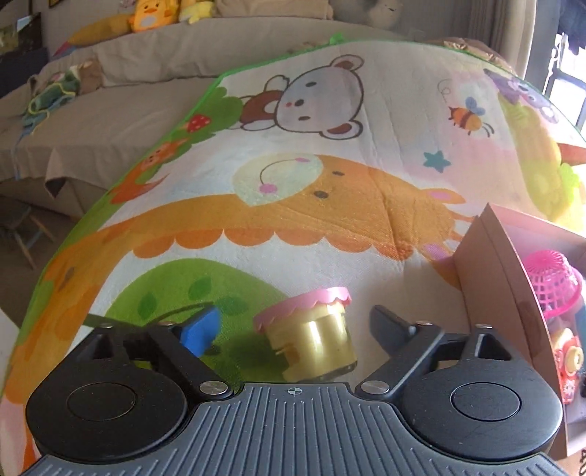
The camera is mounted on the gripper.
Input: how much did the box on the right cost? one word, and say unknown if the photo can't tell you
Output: unknown
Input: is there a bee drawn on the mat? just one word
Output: yes
Input: What's the distance from my viewpoint to pixel column 230, row 251, in millimetres? A rough figure will do. Number only.
Output: 211
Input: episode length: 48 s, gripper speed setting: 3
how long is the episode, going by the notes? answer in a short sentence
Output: the episode is 48 seconds long.
Input: How far is pixel column 288, row 193 from me, looking through this camera, in millimetres? A rough figure will do. Number only.
Output: 273
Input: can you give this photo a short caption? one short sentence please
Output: a black gripper reaches around a small yellowish object with a pink top on a cartoon animal mat.
Input: Guess how far the pink scalloped lid at column 305, row 304 is from the lens. I need it in millimetres. A rough figure will do. Number only.
Output: 127
Input: distance camera pixel column 273, row 131
I need it in millimetres. A rough figure will do. Number only.
Output: 461
